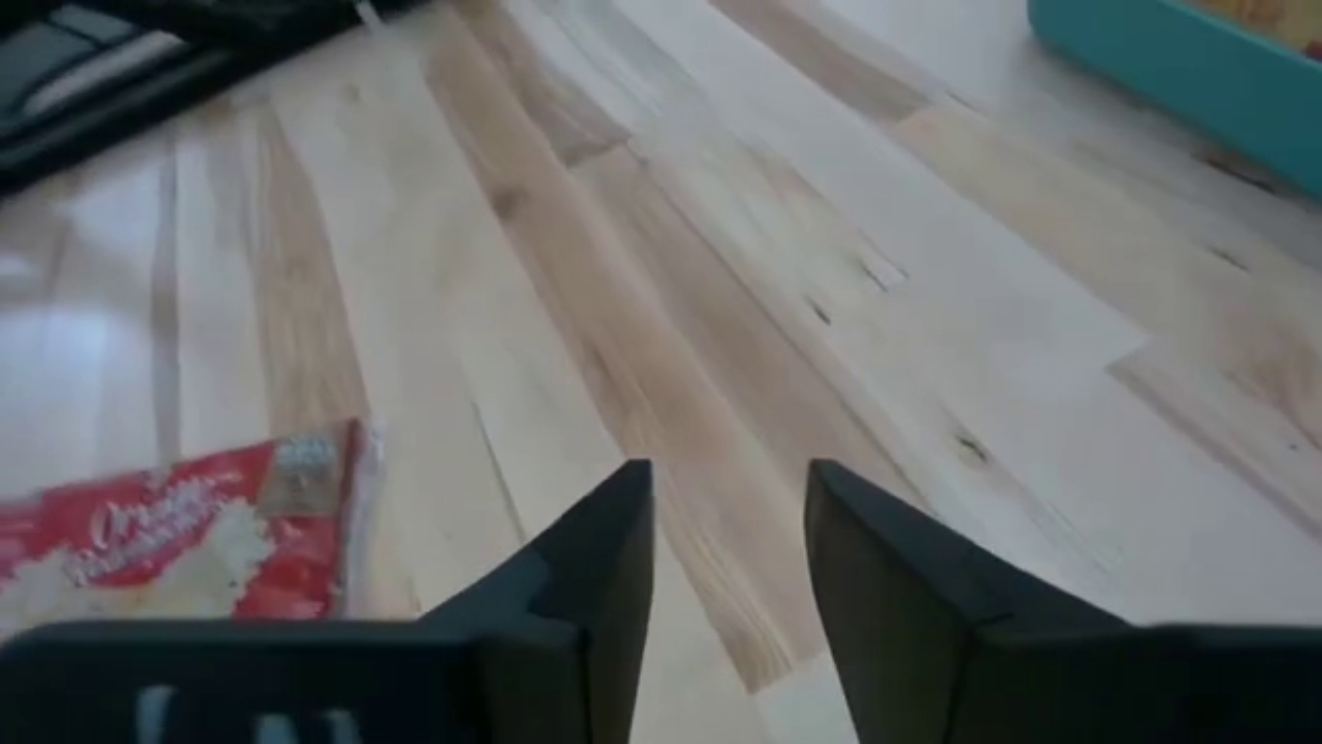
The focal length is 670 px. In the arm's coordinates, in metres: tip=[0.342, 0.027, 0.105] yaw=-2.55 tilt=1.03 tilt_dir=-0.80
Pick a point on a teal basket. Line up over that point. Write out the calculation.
Teal basket: pixel (1236, 83)
Going straight down, the gripper lands at: (810, 664)
Error right in the picture: about 0.177 m
Error up in the picture: about 0.180 m
Picture right, in the arm's axes = (cos(yaw), sin(yaw)) = (cos(-2.55), sin(-2.55)) = (-0.830, -0.558)
Picture up, in the arm's axes = (-sin(yaw), cos(yaw)) = (0.558, -0.830)
Move = error right * picture right + error up * picture up = 0.177 * (-0.830, -0.558) + 0.180 * (0.558, -0.830) = (-0.046, -0.248) m
New position = tip + move = (0.342, 0.027) + (-0.046, -0.248) = (0.296, -0.221) m
Length of the move = sqrt((-0.046)^2 + (-0.248)^2) = 0.252 m
Already lined up (within 0.02 m)? 0.252 >= 0.02, so no
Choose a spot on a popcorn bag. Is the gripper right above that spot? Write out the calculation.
Popcorn bag: pixel (213, 536)
Going straight down, the gripper lands at: (810, 664)
Error right in the picture: about -0.211 m
Error up in the picture: about 0.050 m
Picture right, in the arm's axes = (cos(yaw), sin(yaw)) = (cos(-2.55), sin(-2.55)) = (-0.830, -0.558)
Picture up, in the arm's axes = (-sin(yaw), cos(yaw)) = (0.558, -0.830)
Move = error right * picture right + error up * picture up = -0.211 * (-0.830, -0.558) + 0.050 * (0.558, -0.830) = (0.203, 0.076) m
New position = tip + move = (0.342, 0.027) + (0.203, 0.076) = (0.545, 0.103) m
Length of the move = sqrt(0.203^2 + 0.076^2) = 0.217 m
Lined up (within 0.02 m)? 0.217 >= 0.02, so no
